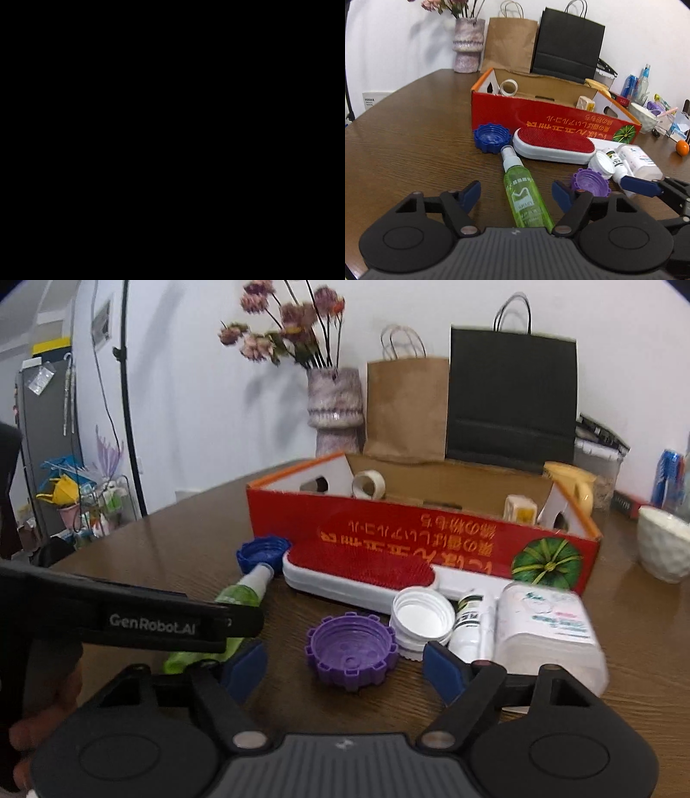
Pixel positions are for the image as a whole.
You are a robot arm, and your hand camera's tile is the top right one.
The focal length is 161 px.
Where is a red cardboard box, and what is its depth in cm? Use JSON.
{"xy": [539, 116], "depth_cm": 24.9}
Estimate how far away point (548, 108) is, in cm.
24.0
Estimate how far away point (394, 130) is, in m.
0.232
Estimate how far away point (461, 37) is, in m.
0.498
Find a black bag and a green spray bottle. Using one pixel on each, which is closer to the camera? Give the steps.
Black bag: pixel (569, 45), depth ≈ 51.3 cm
Green spray bottle: pixel (524, 192), depth ≈ 13.8 cm
Depths: 13.8 < 51.3
Closer: green spray bottle
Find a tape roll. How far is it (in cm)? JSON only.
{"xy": [509, 87], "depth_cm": 42.8}
